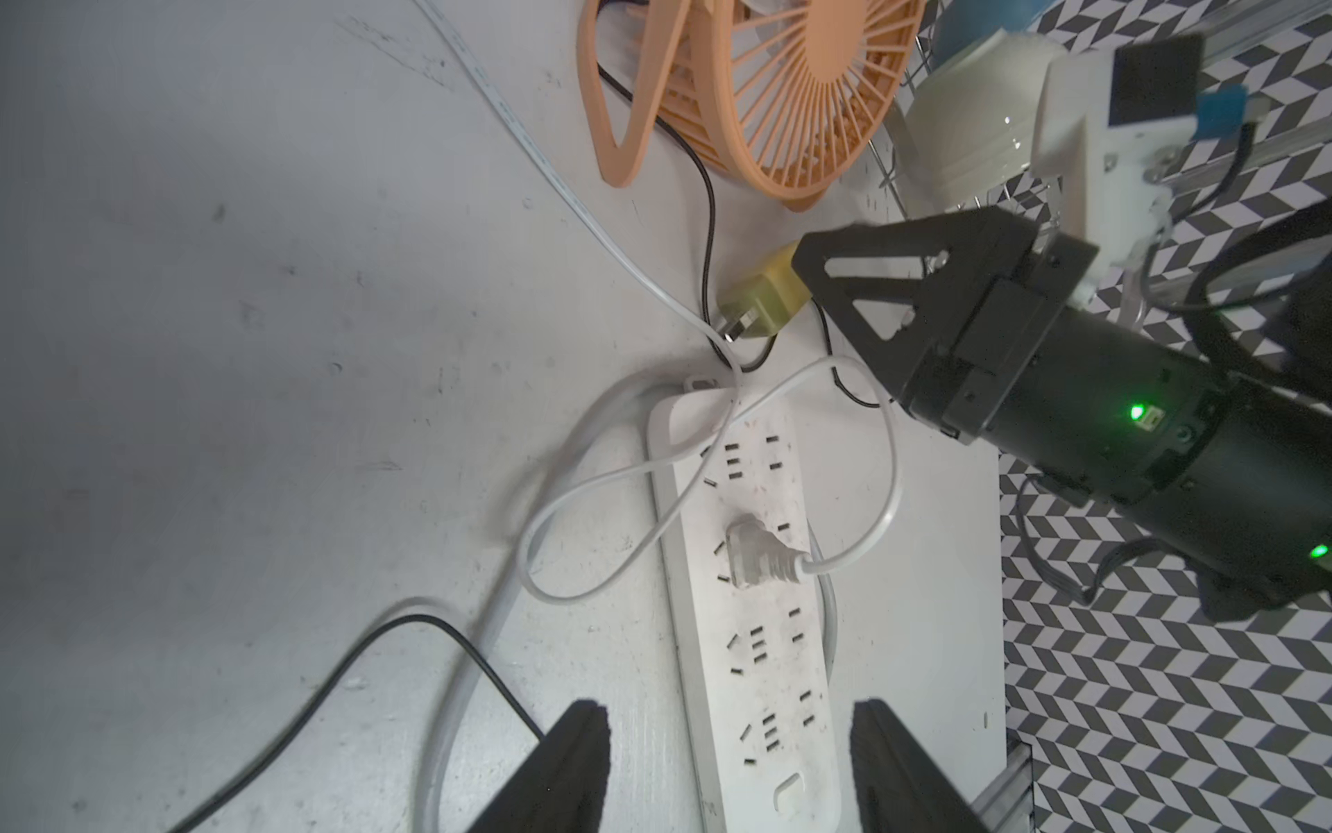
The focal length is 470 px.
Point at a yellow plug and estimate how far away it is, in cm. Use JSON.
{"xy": [760, 302], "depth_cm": 25.7}
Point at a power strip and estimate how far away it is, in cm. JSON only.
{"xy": [746, 634], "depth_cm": 22.7}
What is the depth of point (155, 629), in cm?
12.6
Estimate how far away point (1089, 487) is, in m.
0.173
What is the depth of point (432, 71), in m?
0.184
